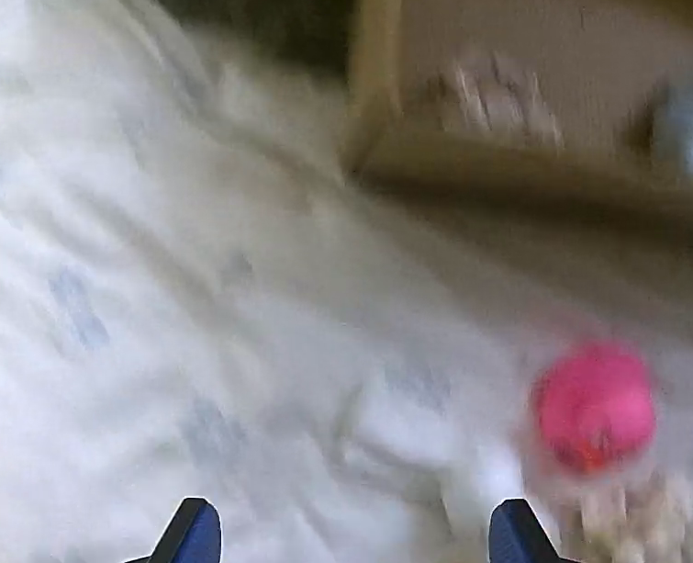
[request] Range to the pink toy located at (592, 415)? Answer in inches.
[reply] Approximately 6.7 inches.
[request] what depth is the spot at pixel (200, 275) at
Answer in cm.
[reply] Approximately 19.6 centimetres.
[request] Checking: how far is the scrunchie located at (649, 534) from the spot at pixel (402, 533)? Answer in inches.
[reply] Approximately 4.0 inches.
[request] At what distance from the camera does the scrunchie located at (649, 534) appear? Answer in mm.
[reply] Approximately 182 millimetres.
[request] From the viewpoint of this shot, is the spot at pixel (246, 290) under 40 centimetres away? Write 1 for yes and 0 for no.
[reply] 1
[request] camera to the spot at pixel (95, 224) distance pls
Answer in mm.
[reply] Approximately 198 millimetres.
